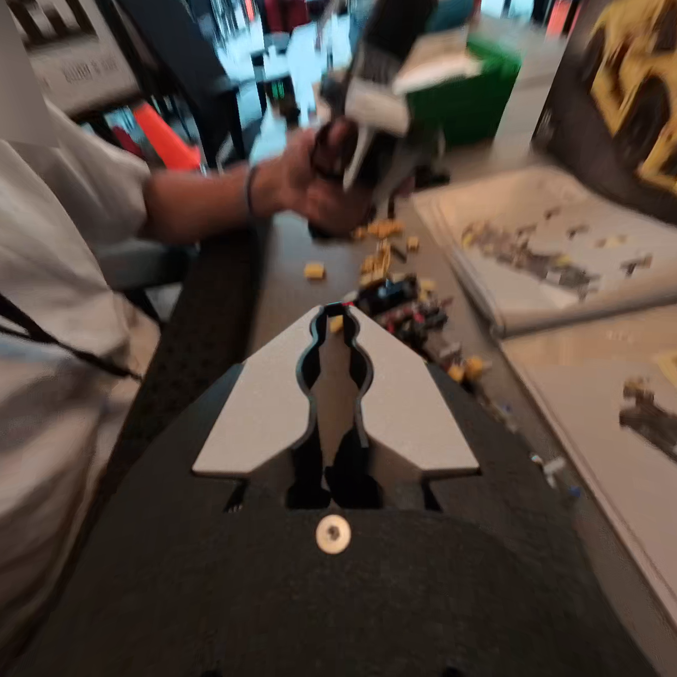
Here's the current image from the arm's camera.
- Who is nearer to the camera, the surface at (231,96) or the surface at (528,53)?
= surface at (528,53)
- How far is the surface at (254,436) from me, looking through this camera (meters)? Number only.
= 0.071
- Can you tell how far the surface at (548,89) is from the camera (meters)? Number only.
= 0.563
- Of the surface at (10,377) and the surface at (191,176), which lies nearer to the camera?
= surface at (10,377)
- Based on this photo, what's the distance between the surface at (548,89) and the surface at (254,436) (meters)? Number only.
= 0.838
